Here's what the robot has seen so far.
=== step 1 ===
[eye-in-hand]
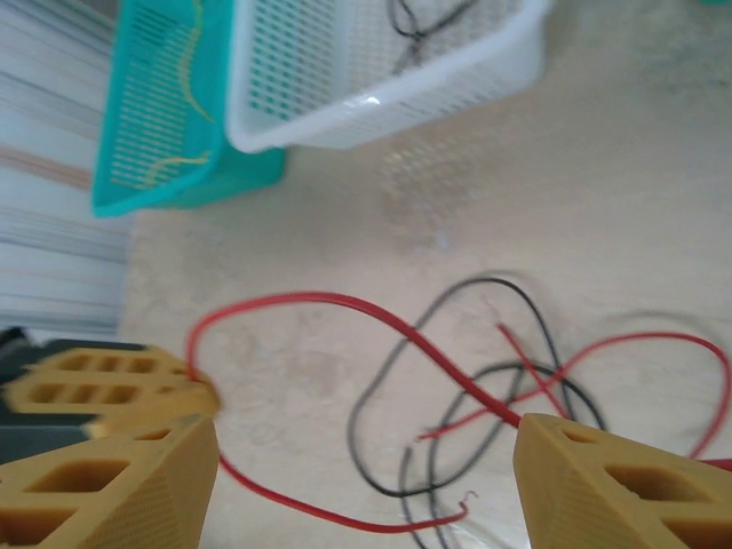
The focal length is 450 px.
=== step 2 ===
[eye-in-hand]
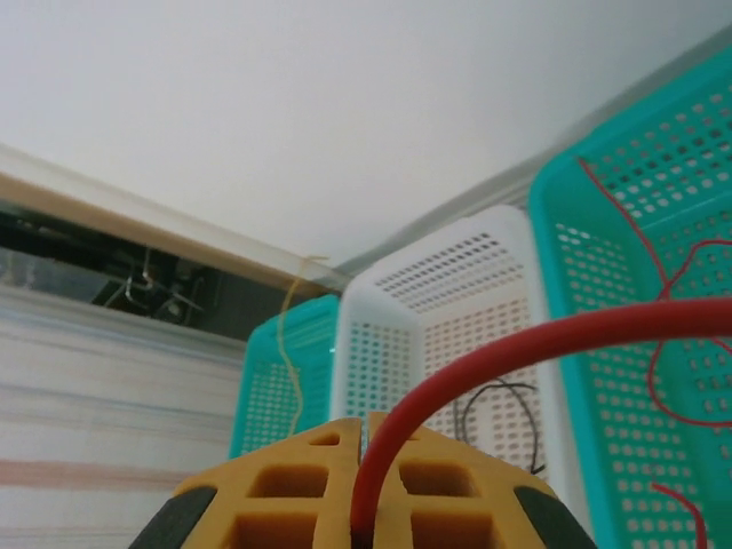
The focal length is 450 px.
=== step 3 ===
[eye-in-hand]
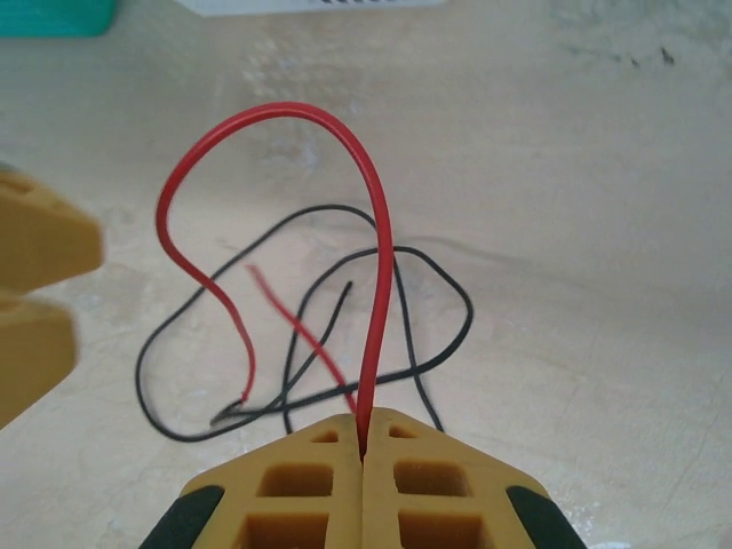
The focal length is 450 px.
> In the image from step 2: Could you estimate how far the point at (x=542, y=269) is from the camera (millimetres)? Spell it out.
three hundred forty-five millimetres
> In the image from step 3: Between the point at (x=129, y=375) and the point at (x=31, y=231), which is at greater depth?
the point at (x=129, y=375)
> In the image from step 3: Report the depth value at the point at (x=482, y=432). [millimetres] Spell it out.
two hundred forty-two millimetres
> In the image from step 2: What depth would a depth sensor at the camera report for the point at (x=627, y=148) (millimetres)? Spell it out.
three hundred forty millimetres
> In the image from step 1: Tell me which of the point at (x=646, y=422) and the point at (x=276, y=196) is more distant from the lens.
the point at (x=276, y=196)
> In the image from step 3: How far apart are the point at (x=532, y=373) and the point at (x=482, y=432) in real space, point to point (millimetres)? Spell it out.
forty-two millimetres
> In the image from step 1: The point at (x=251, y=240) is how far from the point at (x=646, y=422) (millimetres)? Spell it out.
three hundred ninety-eight millimetres
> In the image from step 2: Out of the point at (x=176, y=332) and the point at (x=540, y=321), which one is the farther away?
the point at (x=176, y=332)
